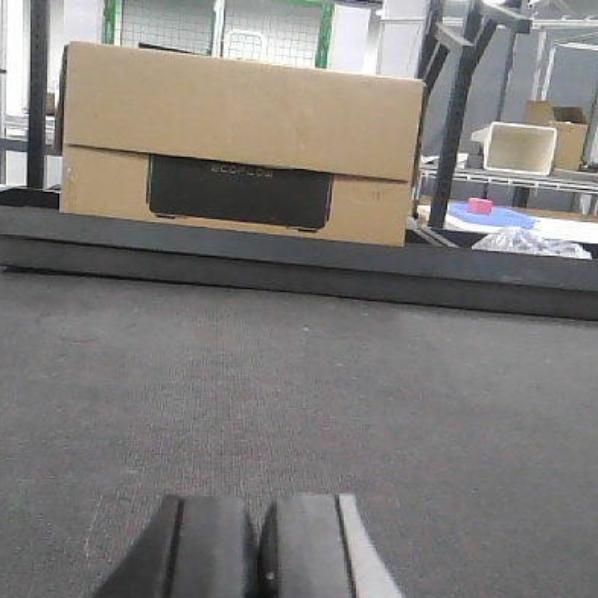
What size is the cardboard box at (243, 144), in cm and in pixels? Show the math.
True span ≈ 45.9 cm
Opposite edges: (61, 126), (412, 162)
Apparent span = √((412 − 61)² + (162 − 126)²) = 353 px
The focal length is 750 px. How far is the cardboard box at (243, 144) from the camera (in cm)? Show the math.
Depth = focal length × true span / apparent span = 750 × 45.9 / 353 = 97.5 cm
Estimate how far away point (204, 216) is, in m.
0.988
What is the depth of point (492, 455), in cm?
57.6
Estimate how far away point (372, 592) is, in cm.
9.2
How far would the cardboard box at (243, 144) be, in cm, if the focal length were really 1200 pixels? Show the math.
Depth = focal length × true span / apparent span = 1200 × 45.9 / 353 = 156.0 cm
